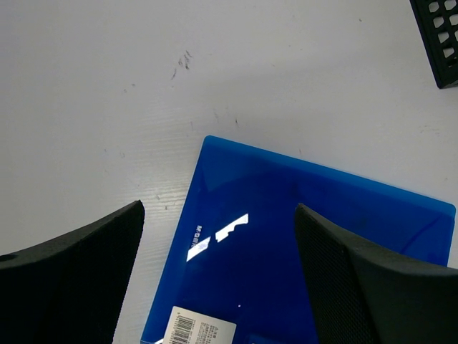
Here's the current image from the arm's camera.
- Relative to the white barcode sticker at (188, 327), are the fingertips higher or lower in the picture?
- In the picture, the fingertips appear higher than the white barcode sticker at (188, 327).
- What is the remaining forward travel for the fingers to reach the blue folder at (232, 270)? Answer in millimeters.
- I'd say 33 millimeters.
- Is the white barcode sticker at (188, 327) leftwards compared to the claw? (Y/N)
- Y
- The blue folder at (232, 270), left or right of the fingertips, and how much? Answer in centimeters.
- Should be 1.1 centimeters to the right.
